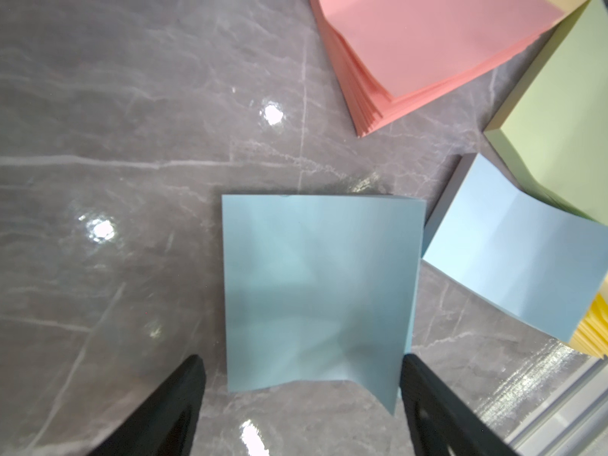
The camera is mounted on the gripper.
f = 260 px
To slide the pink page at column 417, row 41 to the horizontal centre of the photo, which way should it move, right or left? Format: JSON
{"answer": "left"}

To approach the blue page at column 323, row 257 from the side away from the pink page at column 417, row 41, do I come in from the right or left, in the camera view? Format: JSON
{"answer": "left"}

